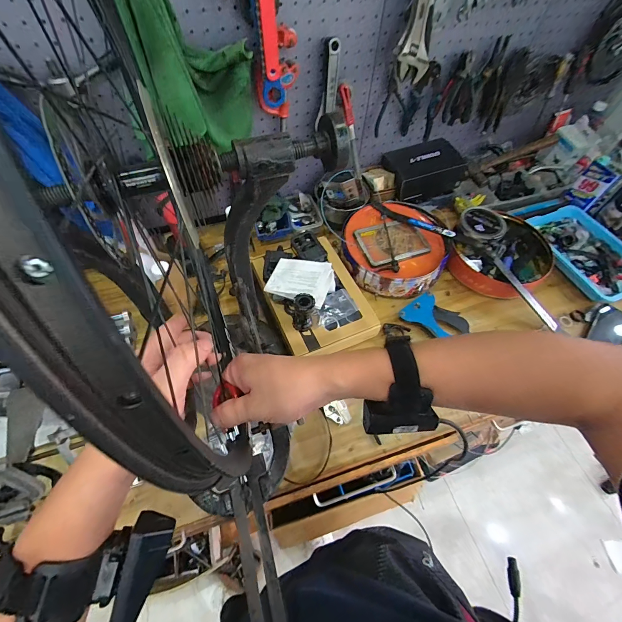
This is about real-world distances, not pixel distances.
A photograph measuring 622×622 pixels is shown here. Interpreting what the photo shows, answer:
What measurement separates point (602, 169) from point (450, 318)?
66.1 centimetres

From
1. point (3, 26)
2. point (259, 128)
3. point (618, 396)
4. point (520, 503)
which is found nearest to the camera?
point (618, 396)

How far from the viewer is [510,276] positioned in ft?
2.667

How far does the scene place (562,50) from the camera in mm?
849

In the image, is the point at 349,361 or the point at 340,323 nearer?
the point at 349,361

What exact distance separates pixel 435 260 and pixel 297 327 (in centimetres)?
44.2

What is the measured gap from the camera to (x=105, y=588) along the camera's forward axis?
0.713 ft

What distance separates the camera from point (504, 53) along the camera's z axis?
799mm

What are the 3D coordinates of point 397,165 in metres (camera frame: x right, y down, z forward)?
(0.254, -0.426, 0.931)

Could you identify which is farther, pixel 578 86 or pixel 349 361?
pixel 578 86

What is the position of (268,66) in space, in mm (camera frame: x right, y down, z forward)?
(-87, -497, 647)

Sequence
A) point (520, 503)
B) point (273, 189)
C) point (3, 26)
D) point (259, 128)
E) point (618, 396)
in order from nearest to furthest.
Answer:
1. point (618, 396)
2. point (273, 189)
3. point (3, 26)
4. point (259, 128)
5. point (520, 503)

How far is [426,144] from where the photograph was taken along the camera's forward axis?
3.014 ft

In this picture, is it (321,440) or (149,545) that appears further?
(321,440)

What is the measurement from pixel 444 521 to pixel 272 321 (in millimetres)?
1153

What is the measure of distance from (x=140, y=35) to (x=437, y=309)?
32.82 inches

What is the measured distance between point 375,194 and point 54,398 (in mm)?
960

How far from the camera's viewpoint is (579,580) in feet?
3.836

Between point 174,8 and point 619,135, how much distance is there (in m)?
1.295

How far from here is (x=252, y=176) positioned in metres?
0.333

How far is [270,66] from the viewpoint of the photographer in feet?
2.129

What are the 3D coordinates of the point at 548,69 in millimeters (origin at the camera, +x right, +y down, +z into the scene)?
(656, -668, 880)

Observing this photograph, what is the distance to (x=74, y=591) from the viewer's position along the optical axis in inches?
7.93
